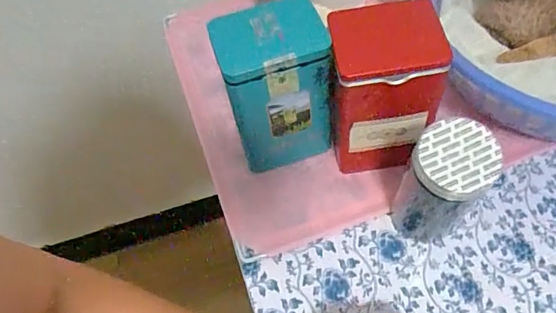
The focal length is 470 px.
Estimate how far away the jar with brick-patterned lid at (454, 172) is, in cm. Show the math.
Edges: (490, 130), (395, 229)
Real span: about 10.9 cm
Span in the image = sqrt((490 - 395)^2 + (229 - 130)^2) = 137 px
Depth = focal length * real span / span in the image = 470 * 10.9 / 137 = 37.4 cm
